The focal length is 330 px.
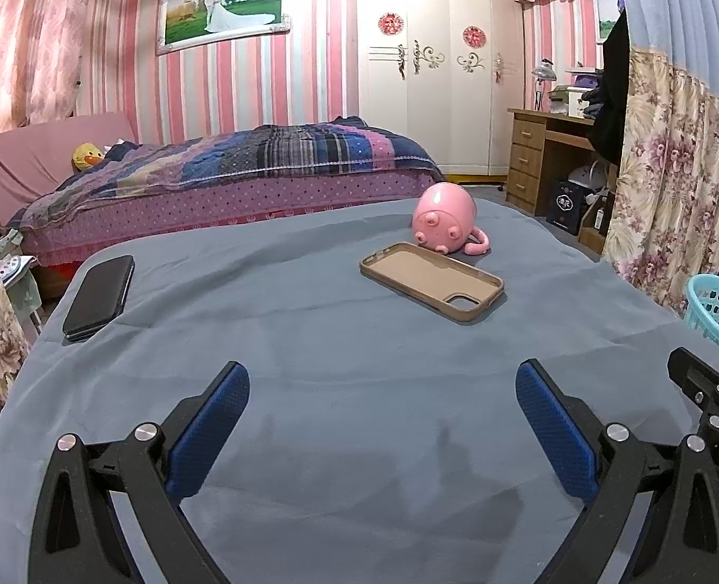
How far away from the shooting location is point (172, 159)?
51.07 inches

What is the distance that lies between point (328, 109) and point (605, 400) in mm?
3228

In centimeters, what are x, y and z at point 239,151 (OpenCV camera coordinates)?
(-49.9, -56.1, 118.3)

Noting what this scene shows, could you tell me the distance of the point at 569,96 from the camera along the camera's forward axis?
1684mm

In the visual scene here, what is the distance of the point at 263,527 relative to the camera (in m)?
0.14

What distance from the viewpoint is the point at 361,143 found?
47.72 inches

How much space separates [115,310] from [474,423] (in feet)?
1.16

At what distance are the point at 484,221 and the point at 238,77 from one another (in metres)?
3.06

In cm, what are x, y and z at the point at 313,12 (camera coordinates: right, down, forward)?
(-49.3, -260.6, 221.9)

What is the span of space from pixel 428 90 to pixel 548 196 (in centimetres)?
131.0

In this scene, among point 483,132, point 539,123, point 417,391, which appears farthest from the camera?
point 483,132

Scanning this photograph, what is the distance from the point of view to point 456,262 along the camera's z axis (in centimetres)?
34.8

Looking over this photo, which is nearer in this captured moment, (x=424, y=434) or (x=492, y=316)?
(x=424, y=434)

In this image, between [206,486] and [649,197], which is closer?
[206,486]

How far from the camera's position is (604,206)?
1460 millimetres

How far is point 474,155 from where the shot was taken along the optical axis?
2652mm

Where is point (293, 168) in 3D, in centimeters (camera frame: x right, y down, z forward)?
(-25.1, -45.8, 114.4)

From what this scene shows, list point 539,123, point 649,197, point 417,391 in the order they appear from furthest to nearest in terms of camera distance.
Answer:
point 539,123, point 649,197, point 417,391

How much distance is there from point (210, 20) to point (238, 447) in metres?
3.49

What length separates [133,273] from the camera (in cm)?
36.5

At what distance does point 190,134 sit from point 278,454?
3.35 metres

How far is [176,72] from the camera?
225.1 centimetres

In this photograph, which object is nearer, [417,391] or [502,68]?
[417,391]
